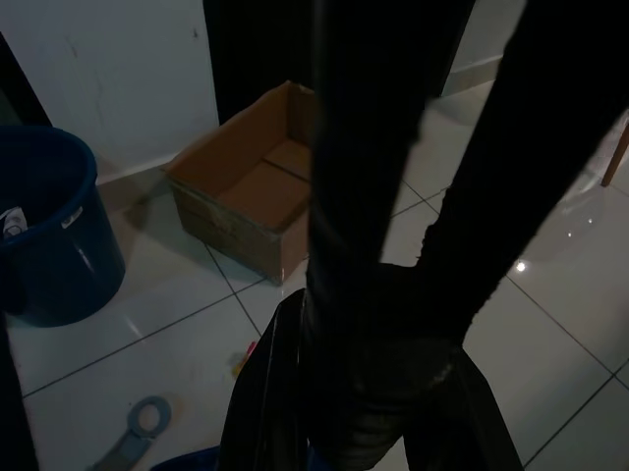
**How far from the camera would you say the surface at (597,325) is?**
Around 35.5 in.

**The surface at (597,325) and the surface at (292,125): distance?**
Around 35.9 in.

**What depth does the camera see the surface at (95,139) at?**
Around 33.2 in.

**Compute the norm of the vector from the surface at (88,225) to the surface at (95,139).**
Around 9.7 in.

